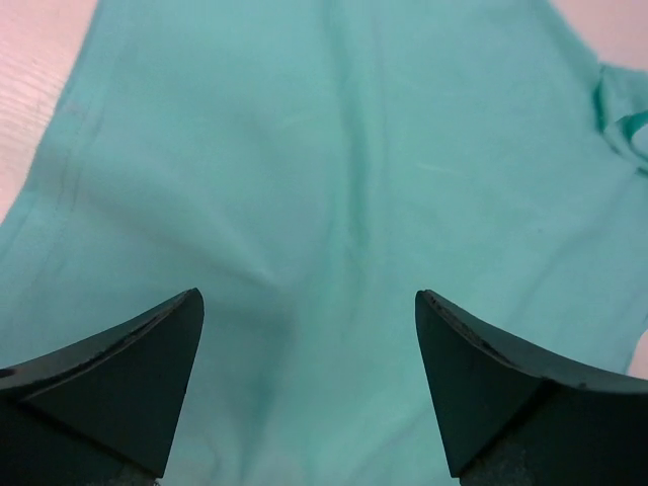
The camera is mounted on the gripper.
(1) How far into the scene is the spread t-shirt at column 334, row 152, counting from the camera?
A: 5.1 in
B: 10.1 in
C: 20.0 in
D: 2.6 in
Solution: B: 10.1 in
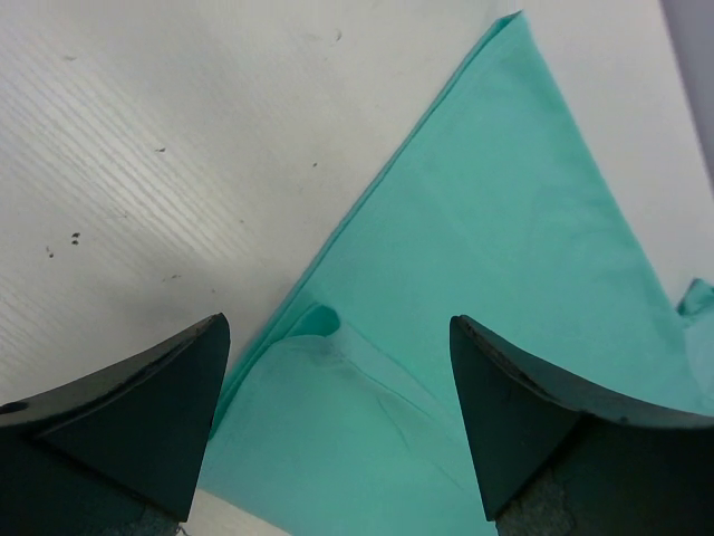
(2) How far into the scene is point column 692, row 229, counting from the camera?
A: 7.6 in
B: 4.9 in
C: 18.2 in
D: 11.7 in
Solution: C: 18.2 in
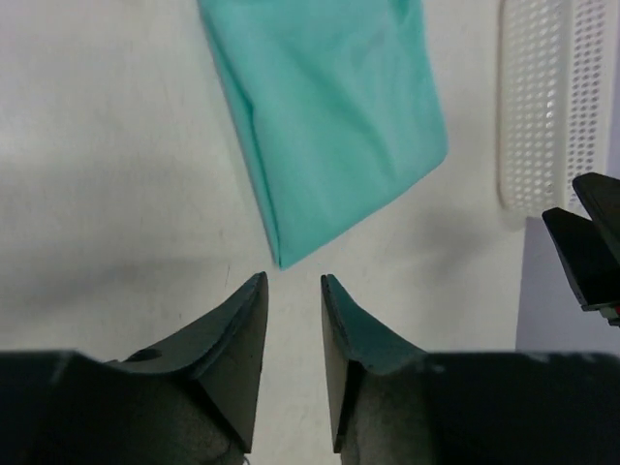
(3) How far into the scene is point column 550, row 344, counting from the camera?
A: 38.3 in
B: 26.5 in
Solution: B: 26.5 in
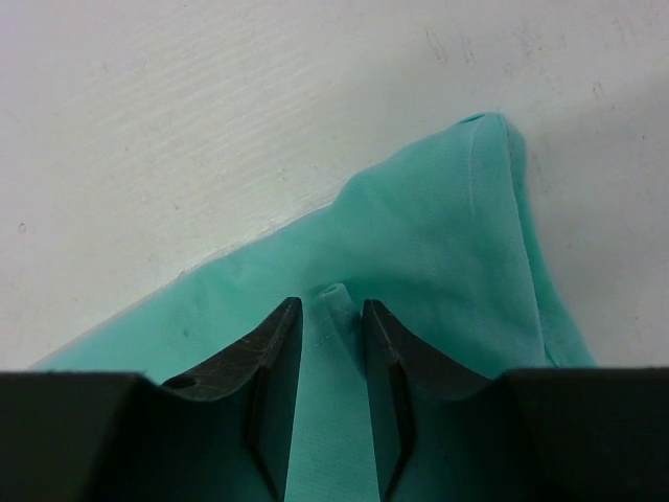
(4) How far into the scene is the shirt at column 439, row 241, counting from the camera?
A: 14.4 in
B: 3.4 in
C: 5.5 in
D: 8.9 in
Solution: C: 5.5 in
